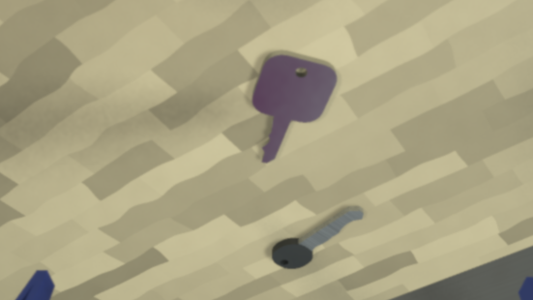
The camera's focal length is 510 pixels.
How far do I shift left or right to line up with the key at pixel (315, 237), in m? 0.011 metres right.
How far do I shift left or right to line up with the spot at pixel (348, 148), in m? 0.022 metres right.
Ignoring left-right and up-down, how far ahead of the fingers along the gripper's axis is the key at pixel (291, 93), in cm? About 7.2 centimetres.
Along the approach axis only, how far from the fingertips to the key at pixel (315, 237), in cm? About 7.2 centimetres.
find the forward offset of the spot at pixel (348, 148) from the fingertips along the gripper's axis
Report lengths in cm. About 7.6 centimetres.
